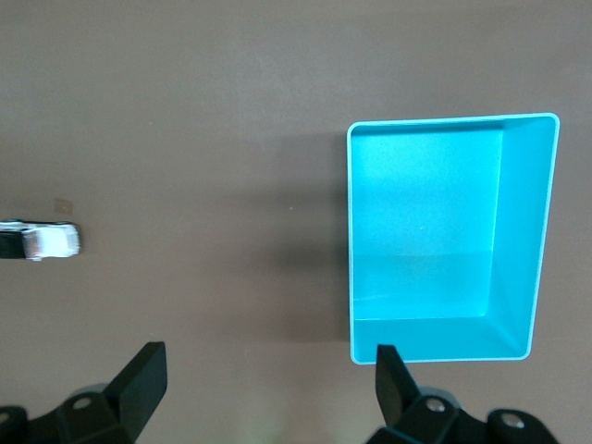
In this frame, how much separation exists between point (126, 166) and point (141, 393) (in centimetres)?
47.5

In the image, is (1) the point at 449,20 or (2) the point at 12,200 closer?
(1) the point at 449,20

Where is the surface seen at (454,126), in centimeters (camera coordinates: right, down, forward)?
(21.4, -13.3, 48.8)

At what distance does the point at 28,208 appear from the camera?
0.552 m

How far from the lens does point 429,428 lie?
0.311 ft

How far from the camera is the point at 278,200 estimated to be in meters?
0.537

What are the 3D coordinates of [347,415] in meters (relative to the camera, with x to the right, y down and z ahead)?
(0.086, 0.339, 0.627)

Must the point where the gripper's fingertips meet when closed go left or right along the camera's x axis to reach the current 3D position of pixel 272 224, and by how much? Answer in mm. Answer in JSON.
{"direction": "left", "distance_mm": 28}

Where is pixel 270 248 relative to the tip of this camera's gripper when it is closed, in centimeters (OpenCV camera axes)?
(-3.2, -2.1, 39.2)

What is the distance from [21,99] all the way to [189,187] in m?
0.268

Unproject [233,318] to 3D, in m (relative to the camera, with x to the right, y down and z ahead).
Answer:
(-0.106, 0.156, 0.586)

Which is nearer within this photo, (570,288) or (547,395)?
(570,288)

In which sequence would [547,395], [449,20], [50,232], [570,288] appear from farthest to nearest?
1. [547,395]
2. [570,288]
3. [50,232]
4. [449,20]

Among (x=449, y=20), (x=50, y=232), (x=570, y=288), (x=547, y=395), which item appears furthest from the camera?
(x=547, y=395)

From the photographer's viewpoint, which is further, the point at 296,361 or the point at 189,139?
the point at 296,361

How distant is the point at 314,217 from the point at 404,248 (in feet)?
0.479

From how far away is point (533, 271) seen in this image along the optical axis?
45.3 centimetres

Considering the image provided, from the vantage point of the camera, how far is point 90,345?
1.993 feet

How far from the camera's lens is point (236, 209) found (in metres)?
0.542

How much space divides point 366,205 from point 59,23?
0.498 m

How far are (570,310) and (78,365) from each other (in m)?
0.827

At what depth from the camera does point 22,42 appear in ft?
1.618

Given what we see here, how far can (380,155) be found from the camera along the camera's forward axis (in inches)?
20.34

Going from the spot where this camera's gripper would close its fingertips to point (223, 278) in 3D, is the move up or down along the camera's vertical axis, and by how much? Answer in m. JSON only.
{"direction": "down", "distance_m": 0.028}

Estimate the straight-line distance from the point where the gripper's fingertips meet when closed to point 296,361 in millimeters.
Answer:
471

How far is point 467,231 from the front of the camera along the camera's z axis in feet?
1.770

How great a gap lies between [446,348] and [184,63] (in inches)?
21.32
